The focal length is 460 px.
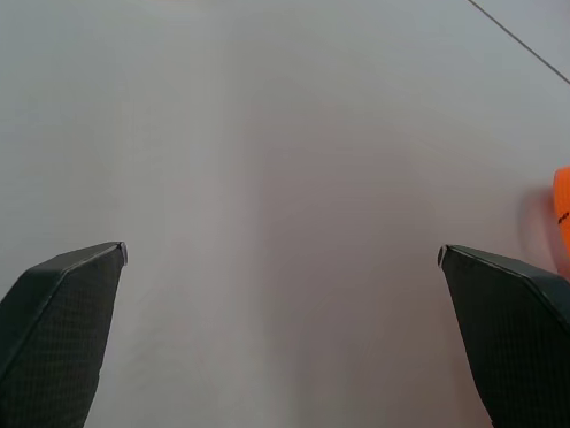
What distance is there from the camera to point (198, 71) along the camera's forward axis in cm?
16.1

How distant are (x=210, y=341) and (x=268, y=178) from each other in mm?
58

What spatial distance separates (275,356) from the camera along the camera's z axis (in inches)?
4.54

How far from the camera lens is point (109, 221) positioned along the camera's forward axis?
11.9 centimetres

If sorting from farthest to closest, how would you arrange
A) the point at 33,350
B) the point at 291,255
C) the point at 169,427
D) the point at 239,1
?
1. the point at 239,1
2. the point at 291,255
3. the point at 169,427
4. the point at 33,350

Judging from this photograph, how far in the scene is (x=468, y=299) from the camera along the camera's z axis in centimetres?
9.0

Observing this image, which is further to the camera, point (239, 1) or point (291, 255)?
point (239, 1)

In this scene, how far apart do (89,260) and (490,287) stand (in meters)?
0.072

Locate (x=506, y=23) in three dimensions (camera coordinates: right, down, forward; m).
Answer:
(0.122, -0.105, 0.261)

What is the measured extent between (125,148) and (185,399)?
7.4 centimetres

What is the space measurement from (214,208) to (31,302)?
0.076 meters

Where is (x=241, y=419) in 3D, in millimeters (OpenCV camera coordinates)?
(-10, 48, 104)

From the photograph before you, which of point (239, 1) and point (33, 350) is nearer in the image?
point (33, 350)

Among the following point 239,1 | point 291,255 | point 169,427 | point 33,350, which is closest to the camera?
point 33,350

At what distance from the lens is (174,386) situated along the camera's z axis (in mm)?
103

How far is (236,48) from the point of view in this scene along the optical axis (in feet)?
0.568

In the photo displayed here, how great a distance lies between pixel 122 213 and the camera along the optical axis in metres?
0.123

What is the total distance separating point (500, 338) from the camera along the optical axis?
0.256 feet

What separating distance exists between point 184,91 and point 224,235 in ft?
0.180

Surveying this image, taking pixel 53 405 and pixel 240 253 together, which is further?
pixel 240 253

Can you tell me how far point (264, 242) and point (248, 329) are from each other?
29 mm

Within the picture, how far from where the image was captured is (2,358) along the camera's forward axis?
54 mm

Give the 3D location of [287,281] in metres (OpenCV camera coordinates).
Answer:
(0.001, 0.019, 0.130)
